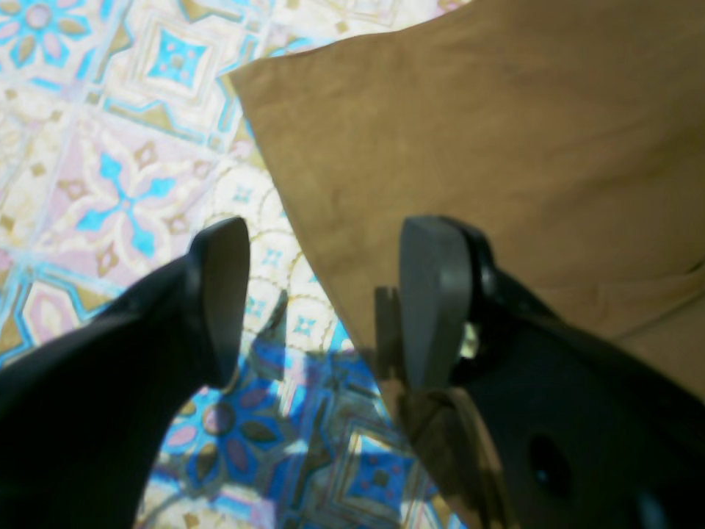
From the lens, point x=237, y=54 is about 23 cm away.
From the look of it, point x=360, y=253 is 22 cm from the camera.
Along the camera's viewing axis, point x=262, y=430 is 21 cm out.
Depth comparison of point x=469, y=286 and point x=215, y=43: the farther is point x=215, y=43.
